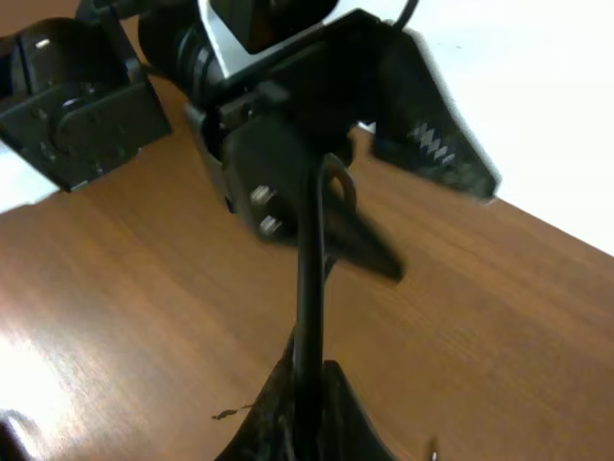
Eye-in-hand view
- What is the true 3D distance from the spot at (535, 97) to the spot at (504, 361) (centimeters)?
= 33.1
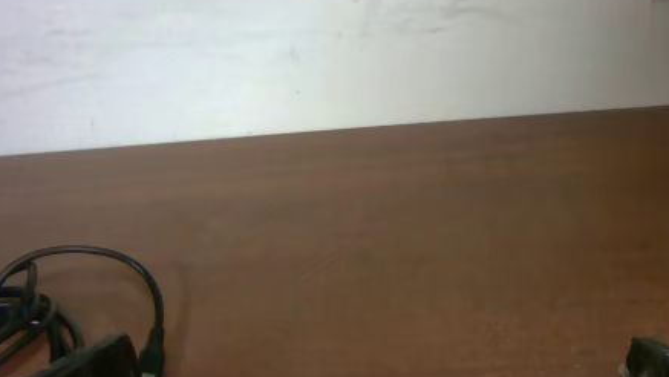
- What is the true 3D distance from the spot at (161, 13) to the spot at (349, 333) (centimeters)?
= 43.5
